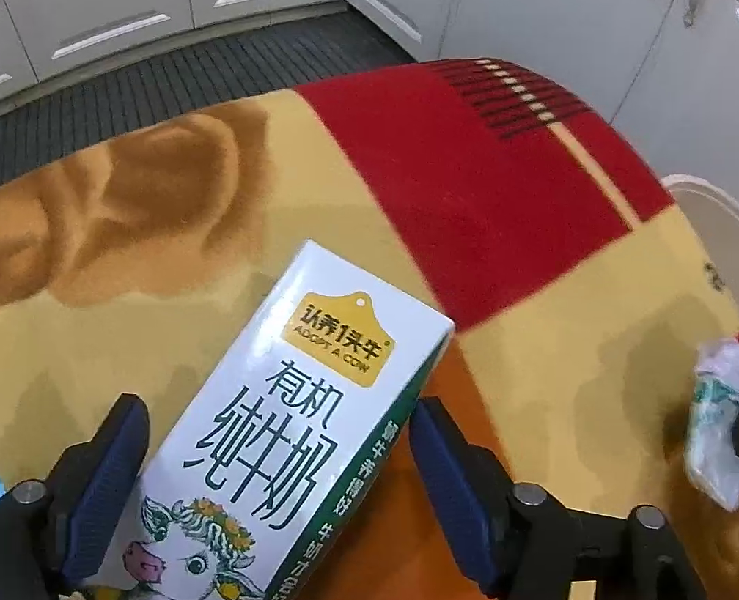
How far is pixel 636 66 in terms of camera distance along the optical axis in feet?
1.752

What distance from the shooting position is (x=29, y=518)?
0.055m

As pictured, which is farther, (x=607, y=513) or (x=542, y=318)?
(x=542, y=318)

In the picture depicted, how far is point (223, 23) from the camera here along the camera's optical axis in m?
1.042

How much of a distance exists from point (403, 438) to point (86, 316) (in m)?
0.124

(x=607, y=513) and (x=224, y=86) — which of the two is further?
(x=224, y=86)

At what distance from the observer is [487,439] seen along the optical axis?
0.487 feet

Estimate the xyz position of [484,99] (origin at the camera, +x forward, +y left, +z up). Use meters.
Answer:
(0.237, -0.070, 0.113)

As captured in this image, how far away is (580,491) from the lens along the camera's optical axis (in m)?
0.144

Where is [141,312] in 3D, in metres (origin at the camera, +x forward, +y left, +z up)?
(0.150, 0.083, -0.005)

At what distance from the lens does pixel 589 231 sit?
0.201m

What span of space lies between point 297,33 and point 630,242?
120.8cm

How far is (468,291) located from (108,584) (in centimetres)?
15.5

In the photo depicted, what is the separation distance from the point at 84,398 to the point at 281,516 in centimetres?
9.0

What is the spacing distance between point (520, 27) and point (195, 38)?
2.833 feet

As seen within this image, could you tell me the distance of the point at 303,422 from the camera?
0.336 ft

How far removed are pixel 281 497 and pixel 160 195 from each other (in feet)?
0.461

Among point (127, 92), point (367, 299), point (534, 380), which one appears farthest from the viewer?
point (127, 92)

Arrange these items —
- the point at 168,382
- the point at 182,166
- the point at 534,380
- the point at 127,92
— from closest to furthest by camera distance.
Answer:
the point at 168,382 < the point at 534,380 < the point at 182,166 < the point at 127,92

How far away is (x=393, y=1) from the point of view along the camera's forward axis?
981mm

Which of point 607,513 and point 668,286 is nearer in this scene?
point 607,513

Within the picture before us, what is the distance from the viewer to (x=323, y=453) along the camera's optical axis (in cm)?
10.0

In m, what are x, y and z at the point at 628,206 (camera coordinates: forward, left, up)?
(0.215, -0.145, 0.049)
